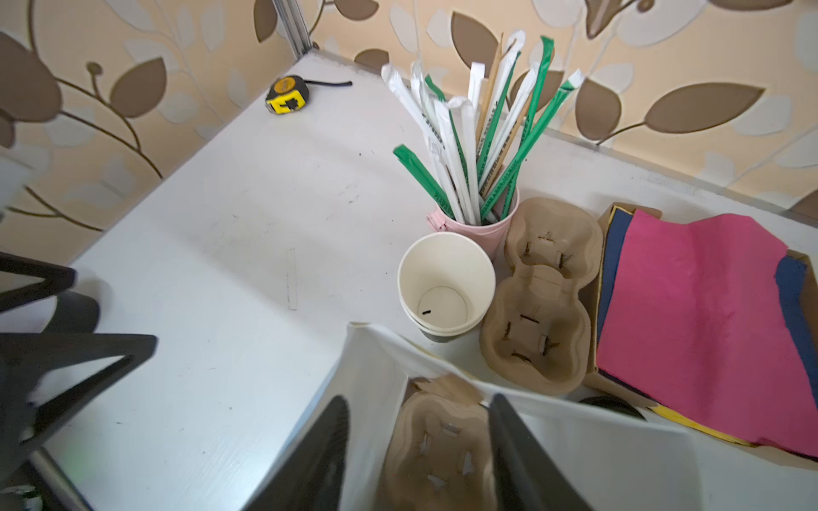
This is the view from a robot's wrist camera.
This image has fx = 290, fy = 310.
Is the gripper currently to the right of the bright pink paper napkin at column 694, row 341, so that it must move left? Write 1 for yes and 0 for no. 0
How far must I push the gripper forward so the fingertips line up with the bright pink paper napkin? approx. 15.7 centimeters
